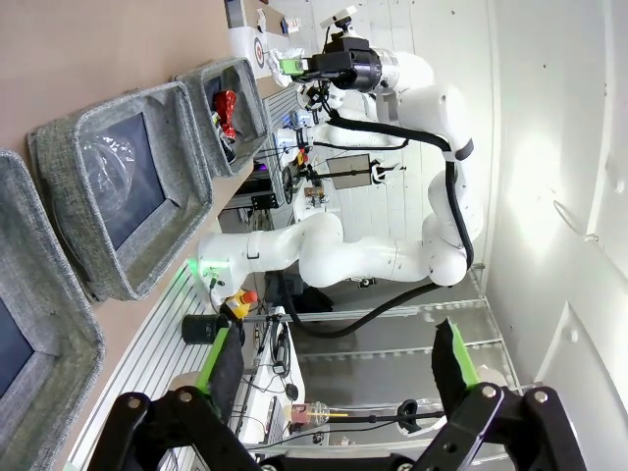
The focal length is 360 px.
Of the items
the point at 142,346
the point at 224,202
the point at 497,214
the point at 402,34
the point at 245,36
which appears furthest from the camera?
the point at 497,214

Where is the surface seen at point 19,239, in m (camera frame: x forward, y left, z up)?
(0.244, 0.275, 0.000)

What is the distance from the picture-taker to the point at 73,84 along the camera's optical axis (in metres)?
0.341

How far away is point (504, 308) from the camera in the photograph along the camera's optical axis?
3.599 metres

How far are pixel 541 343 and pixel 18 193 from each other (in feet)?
11.664

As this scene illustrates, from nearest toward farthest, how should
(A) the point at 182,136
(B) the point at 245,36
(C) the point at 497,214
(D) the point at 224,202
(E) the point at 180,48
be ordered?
(A) the point at 182,136 → (E) the point at 180,48 → (D) the point at 224,202 → (B) the point at 245,36 → (C) the point at 497,214

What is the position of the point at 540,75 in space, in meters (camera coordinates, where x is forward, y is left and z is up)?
(2.402, -1.907, 1.420)

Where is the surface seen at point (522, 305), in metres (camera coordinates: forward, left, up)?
(3.174, -2.079, -0.664)

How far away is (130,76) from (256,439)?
975 millimetres

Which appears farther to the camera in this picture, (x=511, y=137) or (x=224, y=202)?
(x=511, y=137)

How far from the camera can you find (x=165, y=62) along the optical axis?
56.2 cm

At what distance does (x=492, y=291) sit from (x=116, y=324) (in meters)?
4.328

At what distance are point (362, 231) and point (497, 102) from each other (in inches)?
83.47

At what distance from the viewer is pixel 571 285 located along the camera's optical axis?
7.514 feet

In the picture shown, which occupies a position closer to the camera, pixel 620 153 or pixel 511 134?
pixel 620 153

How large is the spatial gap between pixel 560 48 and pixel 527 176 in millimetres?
1291

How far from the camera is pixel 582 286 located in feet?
7.013

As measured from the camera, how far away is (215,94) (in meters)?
0.770

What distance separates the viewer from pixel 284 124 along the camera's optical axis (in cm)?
221.5

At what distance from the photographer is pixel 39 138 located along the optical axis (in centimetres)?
27.6

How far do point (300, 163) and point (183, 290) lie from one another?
5.751 feet

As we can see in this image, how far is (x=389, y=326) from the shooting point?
3.838 meters

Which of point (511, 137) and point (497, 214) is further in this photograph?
point (497, 214)
